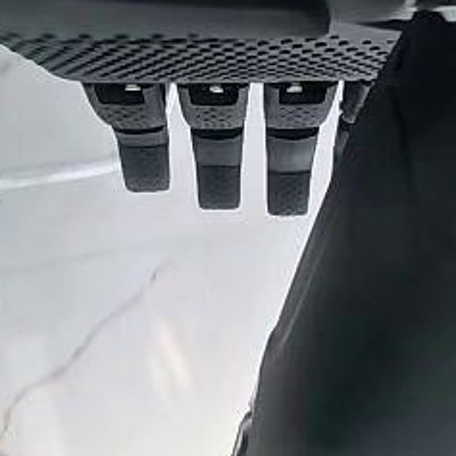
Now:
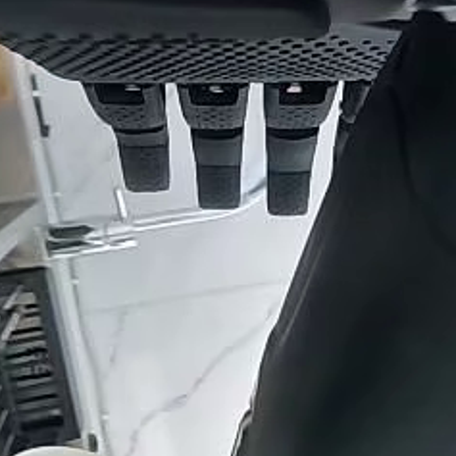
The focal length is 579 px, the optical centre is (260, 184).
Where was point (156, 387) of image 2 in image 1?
[31, 359]
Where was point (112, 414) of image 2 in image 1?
out of view
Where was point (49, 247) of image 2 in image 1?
out of view
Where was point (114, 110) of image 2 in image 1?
on the gripper
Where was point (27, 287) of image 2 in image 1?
out of view
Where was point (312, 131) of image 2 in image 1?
on the gripper
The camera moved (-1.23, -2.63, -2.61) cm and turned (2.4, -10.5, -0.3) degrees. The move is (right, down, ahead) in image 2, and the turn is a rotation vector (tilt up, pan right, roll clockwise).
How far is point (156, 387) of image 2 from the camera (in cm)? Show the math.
In image 1: (31, 359)
Lens distortion: small
With the camera's turn undone = (31, 359) rotated by (-2.4, 10.5, 0.3) degrees = (144, 375)
Disparity in x = 144 − 156 = -12 px
Pixels from centre = 144 − 260 = -116 px
Depth = (focal length × move right − pixels from centre × move ahead) ÷ disparity = (579 × (-1.23) − (-116) × (-2.61)) ÷ (-12) = (-712.17 − 302.76) ÷ (-12) = -1014.93 ÷ (-12) = 84.6 cm
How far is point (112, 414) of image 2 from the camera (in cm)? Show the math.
In image 1: out of view, so can't triangulate
Estimated depth ≈ 83.5 cm
